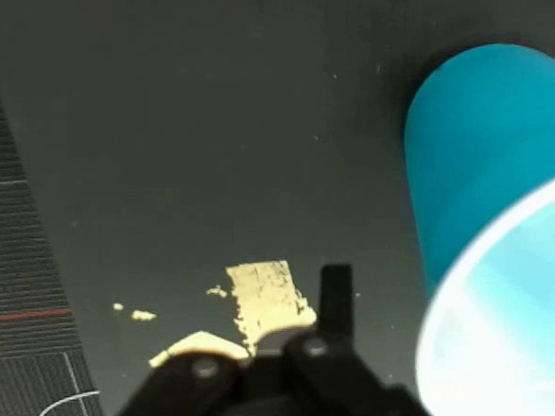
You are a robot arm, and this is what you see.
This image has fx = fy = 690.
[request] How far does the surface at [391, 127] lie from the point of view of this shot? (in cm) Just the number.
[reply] 25.5
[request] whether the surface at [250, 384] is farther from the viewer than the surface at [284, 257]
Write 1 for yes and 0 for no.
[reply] 0
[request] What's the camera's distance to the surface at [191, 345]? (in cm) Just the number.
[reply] 30.1
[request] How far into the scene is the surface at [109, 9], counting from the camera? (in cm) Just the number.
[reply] 22.9
